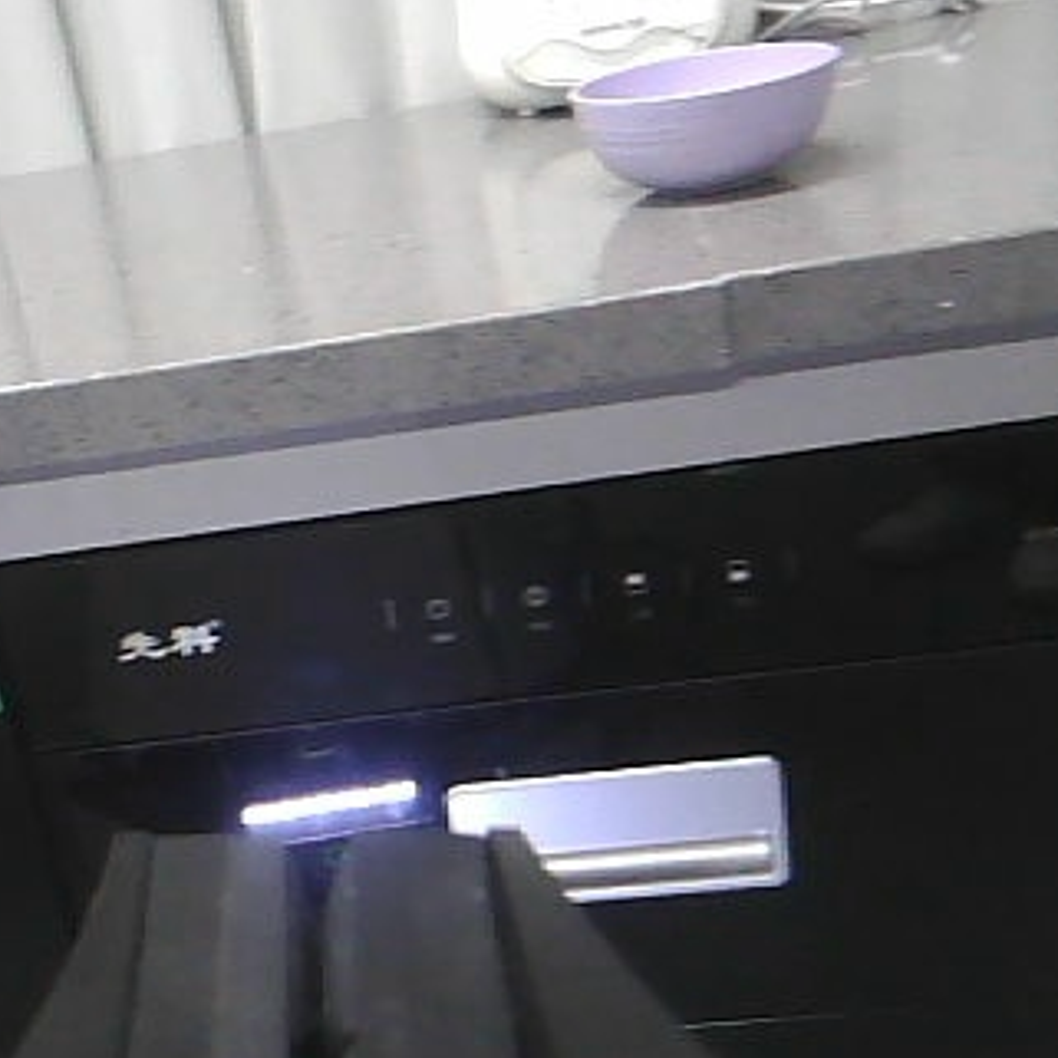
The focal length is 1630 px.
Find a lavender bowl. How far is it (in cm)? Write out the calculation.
Pixel: (700, 123)
Edge pixels: (590, 145), (829, 97)
Size in pixels = sqrt((829 - 590)^2 + (145 - 97)^2) = 244 px
True size: about 11.7 cm
Depth = focal length * true size / size in pixels = 1630 * 11.7 / 244 = 78.2 cm
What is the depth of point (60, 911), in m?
0.87
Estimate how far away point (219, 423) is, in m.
0.75
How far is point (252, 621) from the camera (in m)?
0.80
